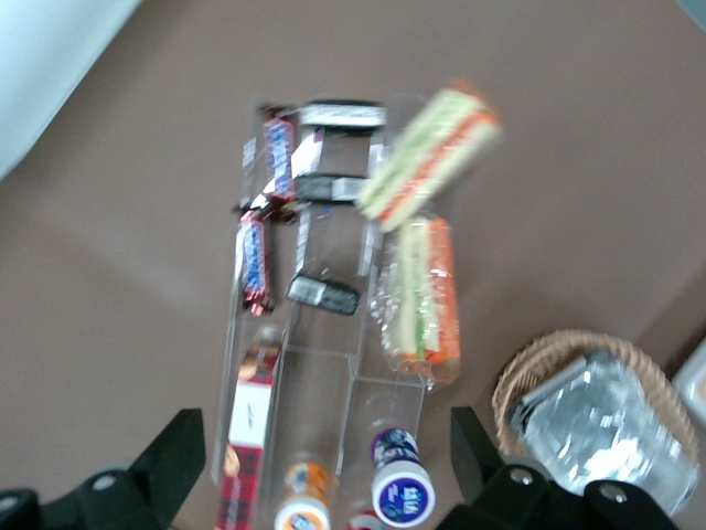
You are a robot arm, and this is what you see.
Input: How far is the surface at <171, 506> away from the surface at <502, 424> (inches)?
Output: They're about 21.2 inches apart.
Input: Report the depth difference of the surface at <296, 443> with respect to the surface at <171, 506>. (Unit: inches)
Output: About 19.3 inches further away.
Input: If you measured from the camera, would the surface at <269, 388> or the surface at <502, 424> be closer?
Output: The surface at <269, 388> is closer.
